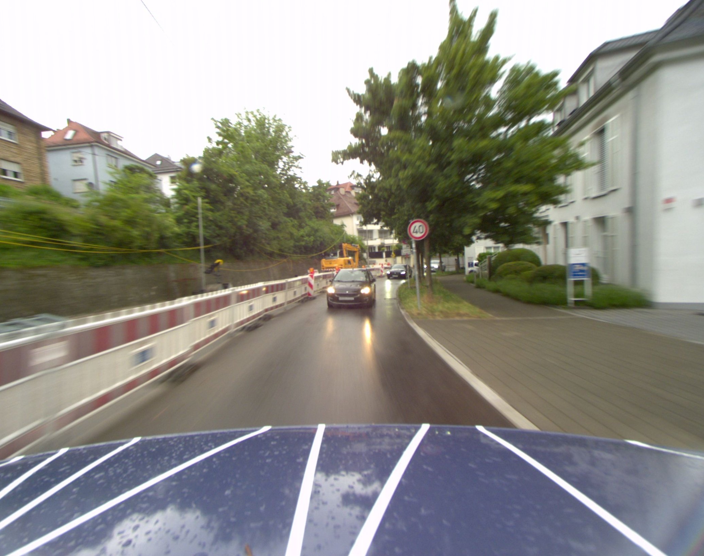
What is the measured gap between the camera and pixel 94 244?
11.4 m

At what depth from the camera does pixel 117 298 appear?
12348 mm

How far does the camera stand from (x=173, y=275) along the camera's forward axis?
53.2 feet

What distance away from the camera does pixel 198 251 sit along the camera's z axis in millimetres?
19138

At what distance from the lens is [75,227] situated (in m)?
11.0

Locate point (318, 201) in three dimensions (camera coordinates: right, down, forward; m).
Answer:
(-5.37, -11.48, 45.53)

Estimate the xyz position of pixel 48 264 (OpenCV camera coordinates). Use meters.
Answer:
(-10.80, -0.46, 9.87)

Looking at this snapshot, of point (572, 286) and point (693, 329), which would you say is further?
point (572, 286)

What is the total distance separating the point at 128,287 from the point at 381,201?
43.0 feet

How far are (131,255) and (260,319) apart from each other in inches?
399

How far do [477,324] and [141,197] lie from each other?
14.5 m

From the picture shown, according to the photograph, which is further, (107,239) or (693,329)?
(107,239)

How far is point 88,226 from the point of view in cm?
1128

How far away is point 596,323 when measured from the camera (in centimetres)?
802

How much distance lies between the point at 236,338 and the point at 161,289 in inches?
429

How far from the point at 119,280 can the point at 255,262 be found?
1289cm

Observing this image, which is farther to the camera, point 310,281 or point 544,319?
point 310,281

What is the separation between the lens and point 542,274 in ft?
38.5

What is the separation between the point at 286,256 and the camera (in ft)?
103

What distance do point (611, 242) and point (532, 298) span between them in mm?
3116

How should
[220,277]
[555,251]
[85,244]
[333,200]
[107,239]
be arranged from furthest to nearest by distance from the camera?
[333,200], [220,277], [555,251], [107,239], [85,244]

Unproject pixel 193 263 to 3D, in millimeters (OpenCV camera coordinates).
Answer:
(-9795, -903, 17852)

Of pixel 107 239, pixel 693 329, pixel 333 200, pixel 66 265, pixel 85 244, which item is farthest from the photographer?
pixel 333 200
